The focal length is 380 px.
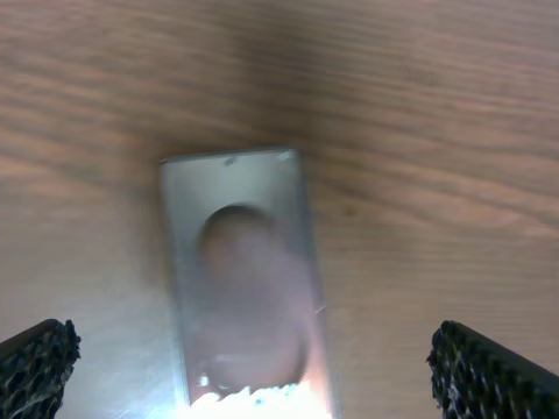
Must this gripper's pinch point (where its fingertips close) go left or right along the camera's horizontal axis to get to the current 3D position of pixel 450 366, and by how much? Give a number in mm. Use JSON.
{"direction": "right", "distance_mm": 48}

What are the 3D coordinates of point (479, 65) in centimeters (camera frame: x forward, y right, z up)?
(25.2, 12.8, 9.3)

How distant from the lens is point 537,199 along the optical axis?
25.0 cm

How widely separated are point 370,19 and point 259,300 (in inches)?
7.23

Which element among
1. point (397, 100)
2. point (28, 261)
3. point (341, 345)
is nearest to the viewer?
point (28, 261)

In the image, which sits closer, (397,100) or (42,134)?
(42,134)

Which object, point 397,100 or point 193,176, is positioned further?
point 397,100

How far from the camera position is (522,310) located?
238mm

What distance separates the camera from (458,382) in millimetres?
90

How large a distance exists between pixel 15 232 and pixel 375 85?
0.708ft

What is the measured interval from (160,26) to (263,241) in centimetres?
13.4

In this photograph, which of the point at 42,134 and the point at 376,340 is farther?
the point at 376,340

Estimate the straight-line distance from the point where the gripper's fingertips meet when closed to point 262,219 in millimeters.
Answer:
108

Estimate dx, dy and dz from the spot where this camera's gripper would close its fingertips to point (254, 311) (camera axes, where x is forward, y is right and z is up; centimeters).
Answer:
(10.4, -0.6, -2.0)

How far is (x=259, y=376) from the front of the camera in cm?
19.8

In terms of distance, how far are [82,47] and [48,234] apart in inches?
4.03

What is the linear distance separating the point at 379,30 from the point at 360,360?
0.20 metres

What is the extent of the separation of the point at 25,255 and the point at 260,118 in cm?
14.3

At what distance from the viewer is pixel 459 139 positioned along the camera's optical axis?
0.794ft

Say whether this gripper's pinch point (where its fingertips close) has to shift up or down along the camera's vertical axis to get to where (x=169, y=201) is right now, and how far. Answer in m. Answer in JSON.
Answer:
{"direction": "up", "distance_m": 0.038}

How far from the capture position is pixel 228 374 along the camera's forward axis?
19.5cm

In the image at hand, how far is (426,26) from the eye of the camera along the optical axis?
0.25 m

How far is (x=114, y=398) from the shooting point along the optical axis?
7.19 inches

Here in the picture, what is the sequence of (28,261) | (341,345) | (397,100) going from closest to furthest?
(28,261) → (341,345) → (397,100)

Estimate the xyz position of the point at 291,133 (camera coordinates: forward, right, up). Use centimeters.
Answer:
(21.8, 0.7, 4.4)

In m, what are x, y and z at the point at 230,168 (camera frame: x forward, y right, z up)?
(0.198, -0.026, 0.022)

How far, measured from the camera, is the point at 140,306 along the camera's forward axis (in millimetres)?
190
